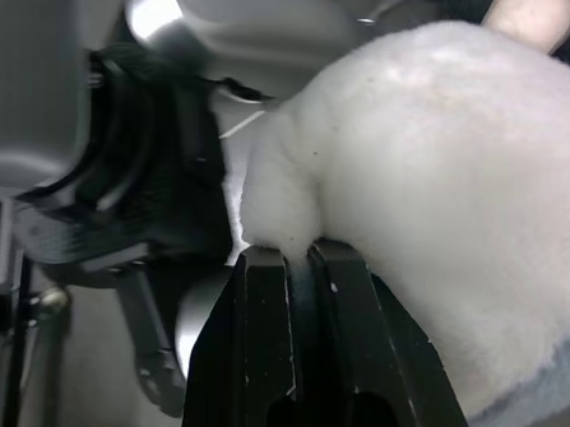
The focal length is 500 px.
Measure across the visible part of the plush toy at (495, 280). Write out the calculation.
Real size ~ 8.6 cm
Endpoints: (364, 46), (567, 407)
Size in the image = sqrt((567 - 364)**2 + (407 - 46)**2) = 414 px
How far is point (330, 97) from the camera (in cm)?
10.2
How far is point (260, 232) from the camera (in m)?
0.10
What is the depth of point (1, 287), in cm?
83.8
